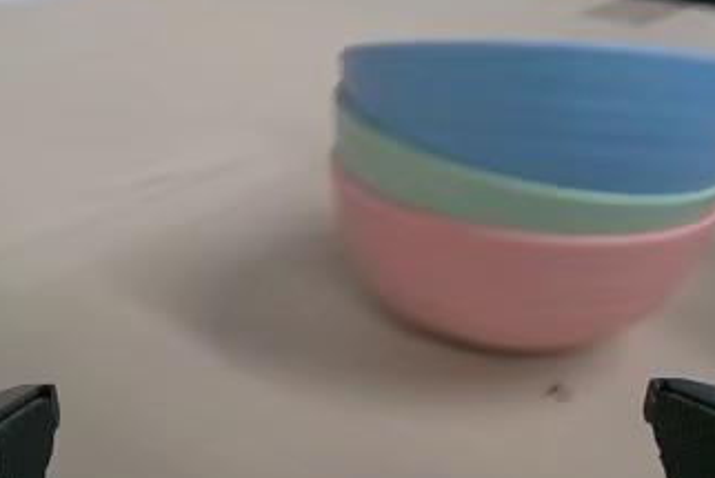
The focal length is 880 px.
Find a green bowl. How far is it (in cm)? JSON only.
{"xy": [389, 165], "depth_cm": 26.7}
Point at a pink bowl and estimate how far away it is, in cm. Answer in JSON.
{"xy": [498, 287], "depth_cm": 26.3}
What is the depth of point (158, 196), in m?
0.395
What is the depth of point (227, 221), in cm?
37.5
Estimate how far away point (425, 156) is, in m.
0.257
